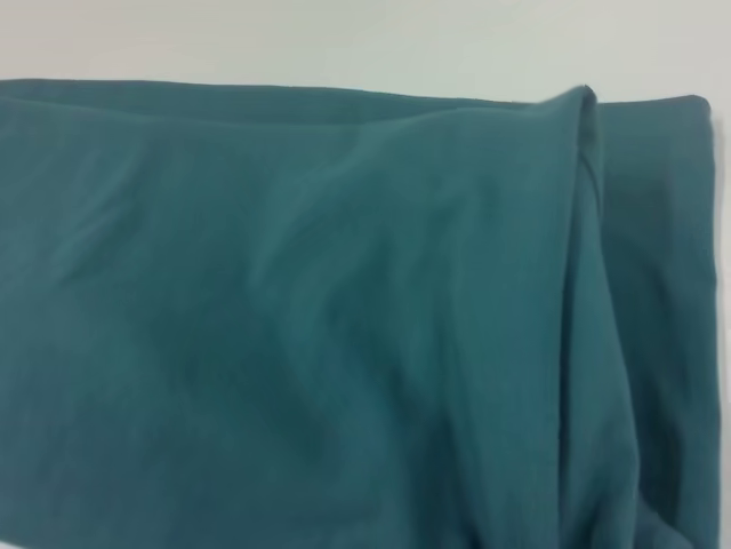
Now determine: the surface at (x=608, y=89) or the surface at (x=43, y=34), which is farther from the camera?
surface at (x=43, y=34)
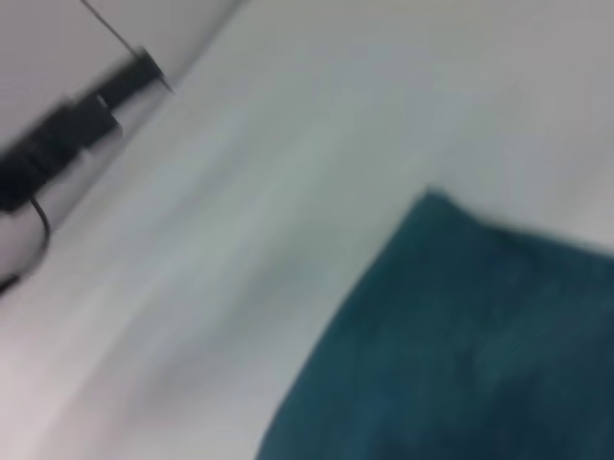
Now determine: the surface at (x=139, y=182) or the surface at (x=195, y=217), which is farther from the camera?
surface at (x=139, y=182)
